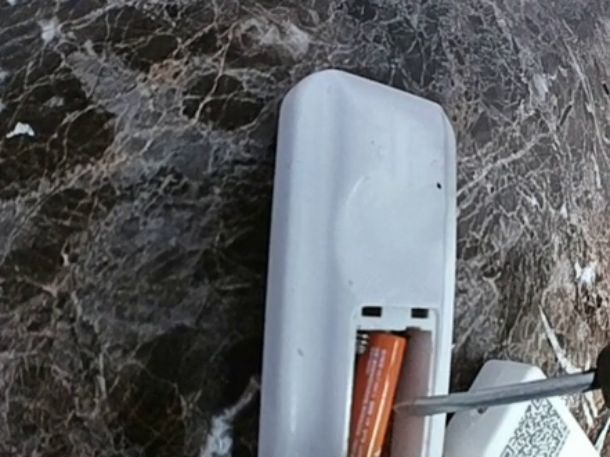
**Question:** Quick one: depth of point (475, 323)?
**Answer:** about 14.0cm

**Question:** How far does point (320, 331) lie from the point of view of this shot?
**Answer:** about 9.5cm

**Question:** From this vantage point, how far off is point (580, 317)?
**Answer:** about 16.9cm

